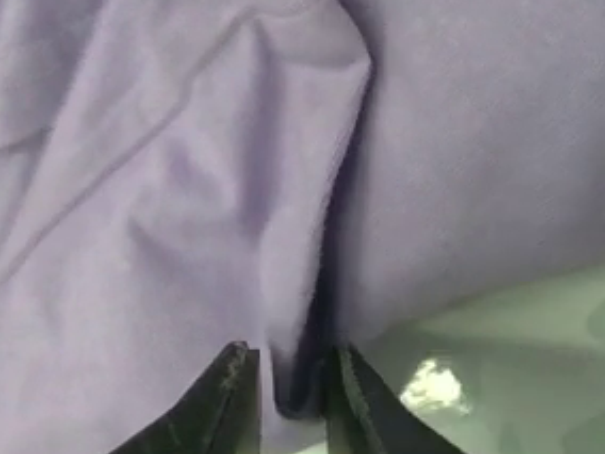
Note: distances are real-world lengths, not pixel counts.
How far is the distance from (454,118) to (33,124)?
115mm

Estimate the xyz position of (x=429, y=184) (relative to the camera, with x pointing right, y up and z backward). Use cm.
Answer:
(2.1, 0.7, -14.1)

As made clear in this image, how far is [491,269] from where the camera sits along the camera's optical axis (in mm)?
143

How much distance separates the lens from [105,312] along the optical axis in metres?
0.18

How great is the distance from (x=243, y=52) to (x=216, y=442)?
0.08 metres

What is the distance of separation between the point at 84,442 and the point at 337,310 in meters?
0.07

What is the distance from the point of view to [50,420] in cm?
19.6

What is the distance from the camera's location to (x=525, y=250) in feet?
0.46

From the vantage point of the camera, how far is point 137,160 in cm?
17.6

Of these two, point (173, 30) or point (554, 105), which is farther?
point (173, 30)

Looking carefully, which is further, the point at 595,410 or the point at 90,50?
the point at 90,50

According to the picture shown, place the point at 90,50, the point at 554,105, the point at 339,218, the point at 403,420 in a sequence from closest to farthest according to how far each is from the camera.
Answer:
the point at 403,420 → the point at 554,105 → the point at 339,218 → the point at 90,50

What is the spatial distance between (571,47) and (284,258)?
6.0 centimetres

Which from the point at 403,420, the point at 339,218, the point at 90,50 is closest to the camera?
the point at 403,420

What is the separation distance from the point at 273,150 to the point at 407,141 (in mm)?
27

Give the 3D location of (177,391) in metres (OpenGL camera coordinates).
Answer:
(-0.026, -0.034, -0.172)

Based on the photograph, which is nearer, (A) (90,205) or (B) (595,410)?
(B) (595,410)

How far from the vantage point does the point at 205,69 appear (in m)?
0.16

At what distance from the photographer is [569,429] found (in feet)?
0.49

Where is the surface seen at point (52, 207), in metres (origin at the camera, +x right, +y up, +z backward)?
(-0.058, 0.004, -0.194)

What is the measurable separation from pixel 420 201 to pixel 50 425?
10.9 cm

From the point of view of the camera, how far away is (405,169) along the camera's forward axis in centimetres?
14.2

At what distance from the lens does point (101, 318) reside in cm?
18.0
